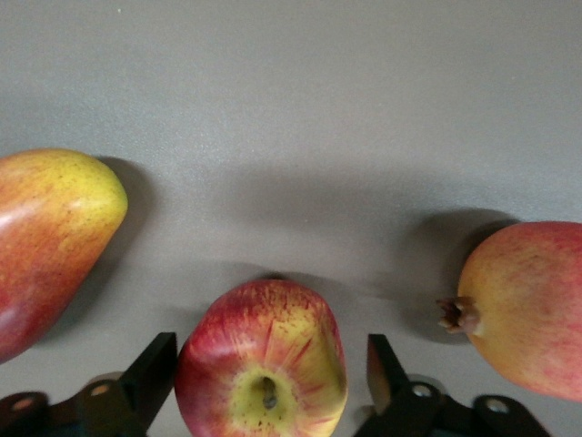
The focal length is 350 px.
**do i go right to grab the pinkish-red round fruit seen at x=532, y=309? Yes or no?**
yes

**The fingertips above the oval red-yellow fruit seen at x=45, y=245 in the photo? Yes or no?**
no

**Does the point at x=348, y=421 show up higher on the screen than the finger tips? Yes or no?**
no

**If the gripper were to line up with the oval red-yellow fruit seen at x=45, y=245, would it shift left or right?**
left

